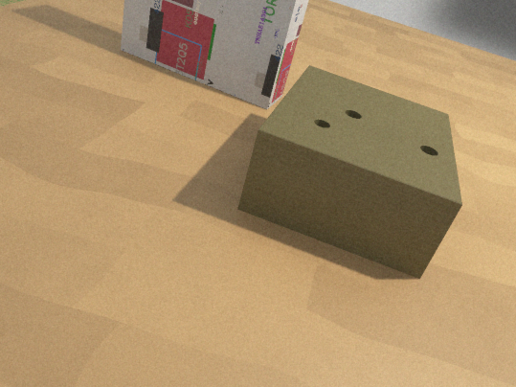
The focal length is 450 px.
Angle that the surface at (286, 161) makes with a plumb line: 0°
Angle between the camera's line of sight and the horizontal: 36°
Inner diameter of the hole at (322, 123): 12 mm
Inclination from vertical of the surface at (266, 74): 0°
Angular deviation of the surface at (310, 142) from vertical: 89°
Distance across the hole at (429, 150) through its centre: 14 mm
